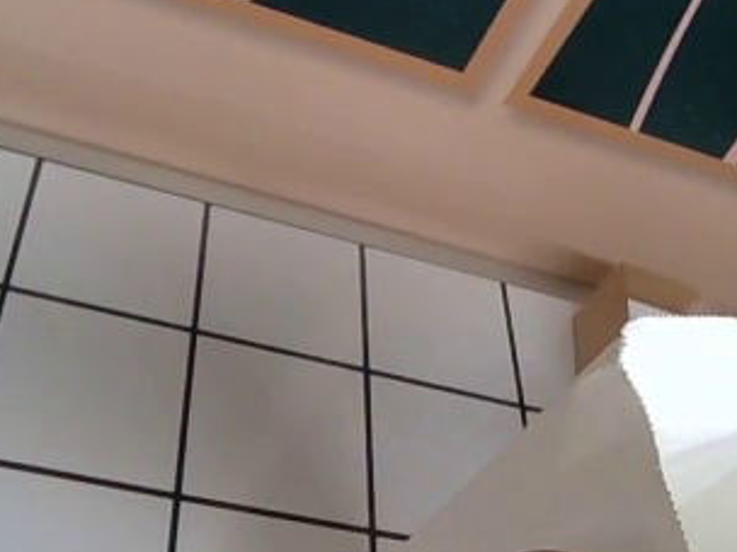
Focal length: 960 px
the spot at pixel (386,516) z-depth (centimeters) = 48
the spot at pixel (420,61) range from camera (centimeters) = 56
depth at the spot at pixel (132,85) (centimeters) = 56
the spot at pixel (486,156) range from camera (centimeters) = 61
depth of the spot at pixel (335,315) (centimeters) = 56
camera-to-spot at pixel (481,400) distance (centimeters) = 56
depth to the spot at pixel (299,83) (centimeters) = 56
